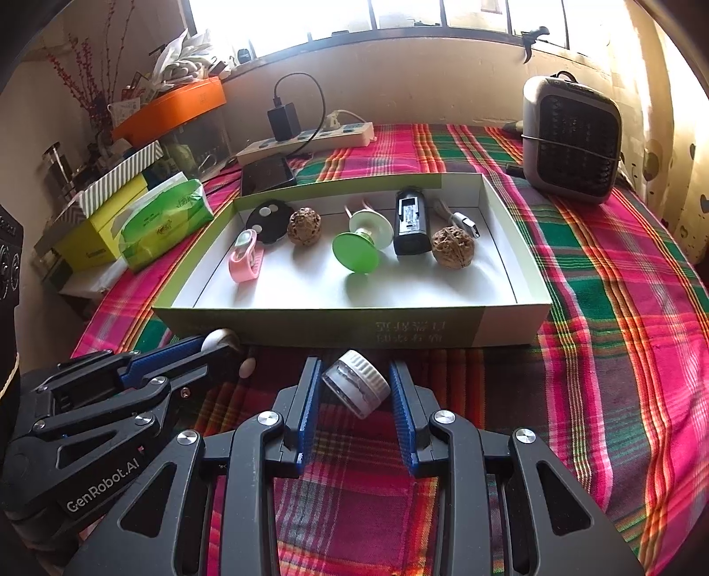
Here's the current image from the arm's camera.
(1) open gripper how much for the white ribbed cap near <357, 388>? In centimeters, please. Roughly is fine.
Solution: Approximately 3 cm.
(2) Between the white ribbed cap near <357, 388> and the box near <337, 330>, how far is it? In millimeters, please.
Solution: Approximately 38 mm.
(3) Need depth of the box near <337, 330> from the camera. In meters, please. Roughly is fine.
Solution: Approximately 0.14 m.
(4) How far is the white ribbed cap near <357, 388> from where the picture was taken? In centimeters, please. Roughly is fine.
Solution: Approximately 10 cm.
